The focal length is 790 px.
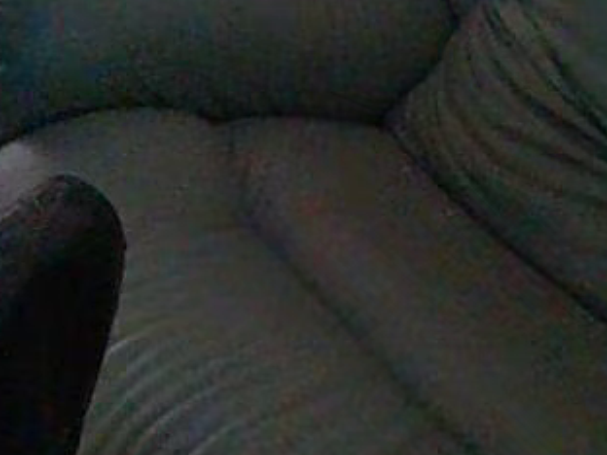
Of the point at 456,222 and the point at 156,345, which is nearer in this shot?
the point at 156,345

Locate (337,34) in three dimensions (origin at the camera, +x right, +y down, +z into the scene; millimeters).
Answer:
(35, -200, 804)

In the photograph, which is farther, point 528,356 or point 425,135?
point 425,135

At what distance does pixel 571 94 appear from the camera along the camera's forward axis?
751 millimetres

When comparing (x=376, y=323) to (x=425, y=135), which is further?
(x=425, y=135)

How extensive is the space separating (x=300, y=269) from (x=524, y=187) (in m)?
0.260

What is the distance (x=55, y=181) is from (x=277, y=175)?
618 millimetres

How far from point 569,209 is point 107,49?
44.4cm

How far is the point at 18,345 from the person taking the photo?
7.1cm

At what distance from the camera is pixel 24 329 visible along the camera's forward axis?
0.237ft

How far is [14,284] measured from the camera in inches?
2.87

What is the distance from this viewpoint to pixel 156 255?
0.574 metres

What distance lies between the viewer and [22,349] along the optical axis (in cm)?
7.2

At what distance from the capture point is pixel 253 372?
0.516 metres

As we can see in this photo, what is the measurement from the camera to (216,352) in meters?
0.523

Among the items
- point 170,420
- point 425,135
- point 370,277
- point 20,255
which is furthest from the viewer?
point 425,135

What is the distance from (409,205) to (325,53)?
18.2cm

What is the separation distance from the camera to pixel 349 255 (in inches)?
25.85

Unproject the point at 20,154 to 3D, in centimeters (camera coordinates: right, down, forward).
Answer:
(-23.0, -6.0, 63.8)

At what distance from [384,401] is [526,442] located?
0.359 feet

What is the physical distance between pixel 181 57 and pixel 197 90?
3.6 cm

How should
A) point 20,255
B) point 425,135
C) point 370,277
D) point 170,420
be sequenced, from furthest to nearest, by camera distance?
point 425,135
point 370,277
point 170,420
point 20,255

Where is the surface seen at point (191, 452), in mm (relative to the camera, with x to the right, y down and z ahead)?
(-68, 135, 487)
